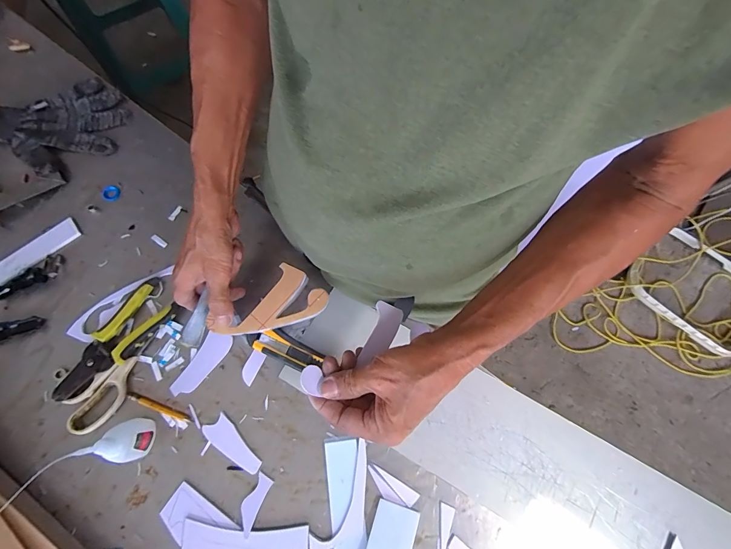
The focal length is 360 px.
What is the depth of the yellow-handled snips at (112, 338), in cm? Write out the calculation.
Opposite edges: (164, 286), (53, 399)
True size across the line of sight ≈ 20.3 cm
Apparent size = sqrt((164 - 53)^2 + (399 - 286)^2) = 158 px
Distance from the camera = focal length * true size / apparent size = 360 * 20.3 / 158 = 46.3 cm
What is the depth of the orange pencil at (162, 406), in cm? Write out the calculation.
Opposite edges: (126, 394), (192, 421)
True size across the line of sight ≈ 8.7 cm
Apparent size = sqrt((192 - 126)^2 + (421 - 394)^2) = 71 px
Distance from the camera = focal length * true size / apparent size = 360 * 8.7 / 71 = 44.1 cm
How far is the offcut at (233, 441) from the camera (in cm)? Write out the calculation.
Opposite edges: (212, 423), (256, 473)
True size across the line of sight ≈ 8.0 cm
Apparent size = sqrt((256 - 212)^2 + (473 - 423)^2) = 67 px
Distance from the camera = focal length * true size / apparent size = 360 * 8.0 / 67 = 43.0 cm
